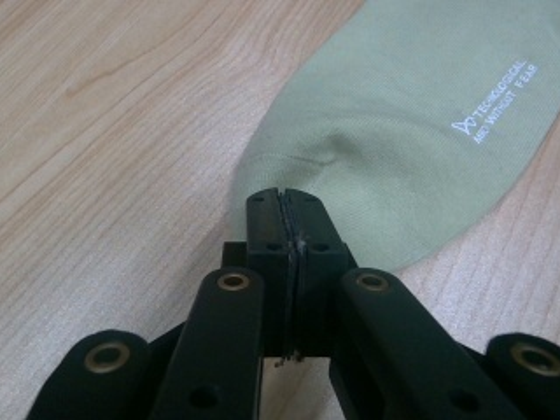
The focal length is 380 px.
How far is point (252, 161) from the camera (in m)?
0.114
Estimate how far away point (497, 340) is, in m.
0.059
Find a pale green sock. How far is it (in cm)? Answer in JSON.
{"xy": [408, 119], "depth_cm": 12.2}
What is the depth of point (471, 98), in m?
0.127
